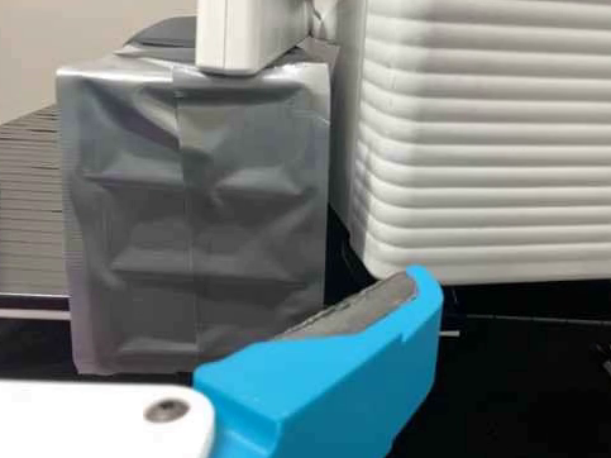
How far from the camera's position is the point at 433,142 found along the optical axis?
182mm

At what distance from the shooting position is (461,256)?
0.654ft

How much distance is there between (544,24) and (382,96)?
0.179ft

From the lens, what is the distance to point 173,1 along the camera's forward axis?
2.885ft

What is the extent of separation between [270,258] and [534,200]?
99mm

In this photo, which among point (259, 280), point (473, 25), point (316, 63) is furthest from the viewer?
point (259, 280)

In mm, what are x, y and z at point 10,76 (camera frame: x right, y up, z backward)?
(-488, 255, -959)

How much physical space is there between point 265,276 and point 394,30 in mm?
101

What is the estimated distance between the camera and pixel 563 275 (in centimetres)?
20.6

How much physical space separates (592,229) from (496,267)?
0.122 ft

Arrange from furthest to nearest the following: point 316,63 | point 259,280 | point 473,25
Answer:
point 259,280
point 316,63
point 473,25

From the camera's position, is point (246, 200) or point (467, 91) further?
point (246, 200)

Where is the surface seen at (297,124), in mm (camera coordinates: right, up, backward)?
(-3, 36, -187)

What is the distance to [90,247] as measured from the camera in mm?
209

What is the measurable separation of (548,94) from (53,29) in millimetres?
926

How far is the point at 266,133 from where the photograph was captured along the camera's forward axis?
188mm

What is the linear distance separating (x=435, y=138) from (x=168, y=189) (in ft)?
0.310

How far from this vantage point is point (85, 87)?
7.21 inches

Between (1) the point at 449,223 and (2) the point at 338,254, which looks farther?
(2) the point at 338,254

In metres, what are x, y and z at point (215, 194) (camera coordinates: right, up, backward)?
(-0.032, 0.013, -0.199)

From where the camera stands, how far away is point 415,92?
17.5 centimetres

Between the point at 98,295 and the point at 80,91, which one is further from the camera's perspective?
the point at 98,295

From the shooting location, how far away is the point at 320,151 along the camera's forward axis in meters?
0.191
